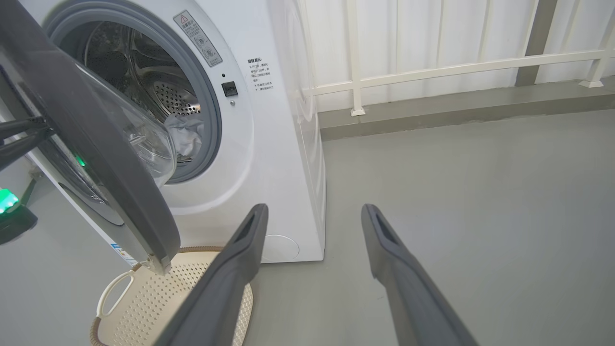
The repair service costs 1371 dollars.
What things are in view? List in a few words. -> Washing machine, basket, railing, gray floor, gripper fingers
Need depth of pixel (221, 122) from the camera. (in m) Digits only. -> 0.408
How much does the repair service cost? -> The repair service costs 1371 dollars.
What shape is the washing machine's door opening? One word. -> Round
Distance between pixel (359, 141) and pixel (91, 236) please
(in m) Digits only. -> 1.148
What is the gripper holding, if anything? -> The gripper isn't holding anything.
